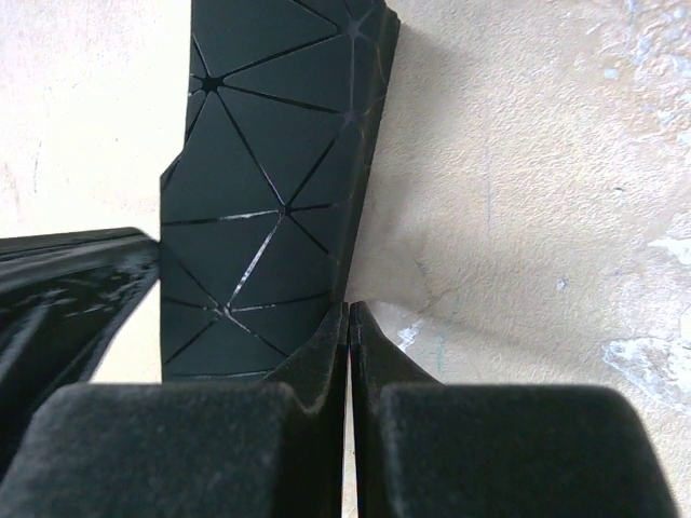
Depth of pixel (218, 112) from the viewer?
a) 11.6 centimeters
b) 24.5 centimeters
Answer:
a) 11.6 centimeters
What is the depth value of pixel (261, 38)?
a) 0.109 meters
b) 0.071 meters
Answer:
a) 0.109 meters
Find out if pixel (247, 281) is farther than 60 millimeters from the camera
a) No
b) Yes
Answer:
b) Yes
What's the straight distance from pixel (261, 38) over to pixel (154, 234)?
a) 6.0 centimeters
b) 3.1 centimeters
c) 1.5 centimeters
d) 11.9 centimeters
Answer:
d) 11.9 centimeters
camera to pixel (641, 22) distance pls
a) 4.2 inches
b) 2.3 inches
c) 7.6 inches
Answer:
a) 4.2 inches
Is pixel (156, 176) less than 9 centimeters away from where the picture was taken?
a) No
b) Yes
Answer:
a) No
